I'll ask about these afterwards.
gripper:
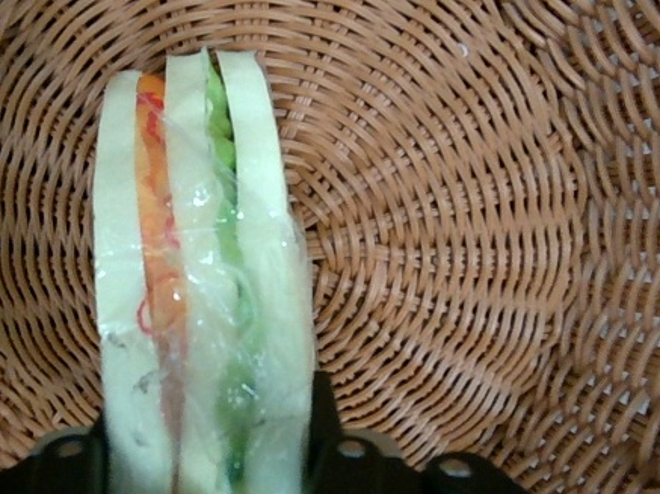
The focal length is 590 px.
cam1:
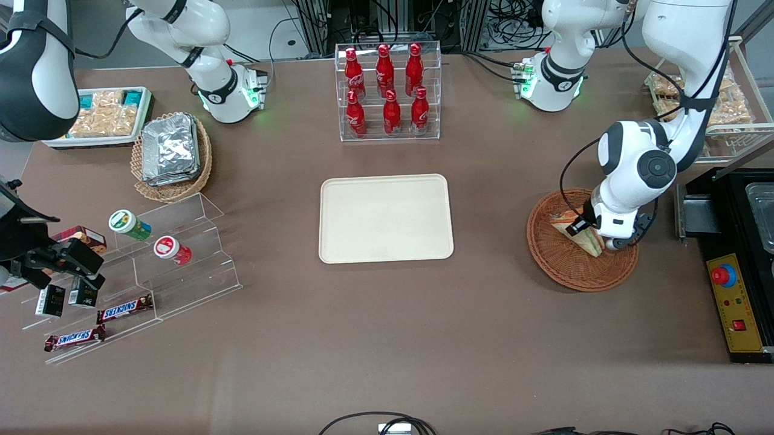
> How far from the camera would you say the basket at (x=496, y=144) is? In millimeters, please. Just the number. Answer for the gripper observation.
192
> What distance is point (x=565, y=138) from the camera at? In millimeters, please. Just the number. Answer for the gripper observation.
194
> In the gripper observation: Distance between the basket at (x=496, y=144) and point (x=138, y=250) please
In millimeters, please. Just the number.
120
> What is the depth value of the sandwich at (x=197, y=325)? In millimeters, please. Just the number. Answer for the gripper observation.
129
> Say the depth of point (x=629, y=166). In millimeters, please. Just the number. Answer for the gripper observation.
186
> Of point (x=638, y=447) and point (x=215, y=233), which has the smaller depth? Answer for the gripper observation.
point (x=215, y=233)
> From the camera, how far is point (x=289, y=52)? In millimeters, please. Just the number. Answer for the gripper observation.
183
